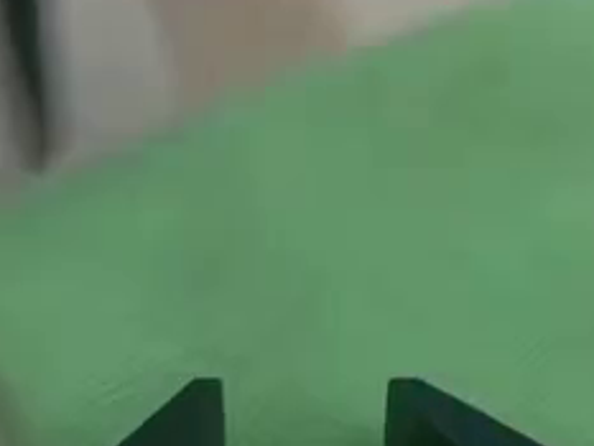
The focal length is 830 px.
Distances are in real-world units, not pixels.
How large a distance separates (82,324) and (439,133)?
0.289 feet

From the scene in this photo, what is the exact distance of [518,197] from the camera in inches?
6.84

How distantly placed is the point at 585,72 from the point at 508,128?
3.1cm

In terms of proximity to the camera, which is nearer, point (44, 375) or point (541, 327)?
point (44, 375)

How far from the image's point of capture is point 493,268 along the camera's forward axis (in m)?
0.161

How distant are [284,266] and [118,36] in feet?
0.235

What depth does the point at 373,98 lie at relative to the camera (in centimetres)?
18.5

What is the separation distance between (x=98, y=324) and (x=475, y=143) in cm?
9.1

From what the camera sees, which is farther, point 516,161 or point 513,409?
point 516,161

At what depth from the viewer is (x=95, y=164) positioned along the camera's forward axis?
0.161 meters

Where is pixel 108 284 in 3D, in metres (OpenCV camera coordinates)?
(-0.033, 0.011, 0.142)

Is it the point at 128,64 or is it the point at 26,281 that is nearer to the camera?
the point at 26,281

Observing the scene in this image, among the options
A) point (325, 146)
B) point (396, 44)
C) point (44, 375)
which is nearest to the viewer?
point (44, 375)

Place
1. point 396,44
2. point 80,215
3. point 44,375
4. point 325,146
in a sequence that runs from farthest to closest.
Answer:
point 396,44
point 325,146
point 80,215
point 44,375

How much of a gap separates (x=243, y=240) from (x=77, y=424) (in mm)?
47

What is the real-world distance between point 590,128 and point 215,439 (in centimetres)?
13.5

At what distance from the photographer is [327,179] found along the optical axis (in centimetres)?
16.8

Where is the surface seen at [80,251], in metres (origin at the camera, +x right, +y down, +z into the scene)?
(-0.039, 0.005, 0.146)

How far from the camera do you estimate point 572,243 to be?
0.169 metres

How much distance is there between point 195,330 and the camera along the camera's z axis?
0.140 metres

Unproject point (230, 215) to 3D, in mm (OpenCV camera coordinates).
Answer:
(-13, -1, 157)

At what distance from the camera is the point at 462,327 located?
0.151 metres

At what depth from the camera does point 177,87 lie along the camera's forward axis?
179 mm
